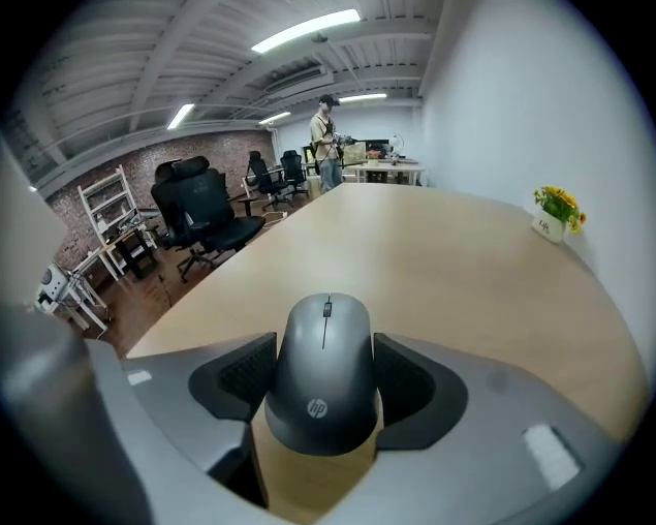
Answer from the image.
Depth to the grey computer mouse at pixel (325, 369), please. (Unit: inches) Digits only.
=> 2.9
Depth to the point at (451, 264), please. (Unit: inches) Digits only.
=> 8.8
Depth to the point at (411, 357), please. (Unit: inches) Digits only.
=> 2.4
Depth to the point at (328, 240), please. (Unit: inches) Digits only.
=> 12.7
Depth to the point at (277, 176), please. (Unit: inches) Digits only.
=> 132.3
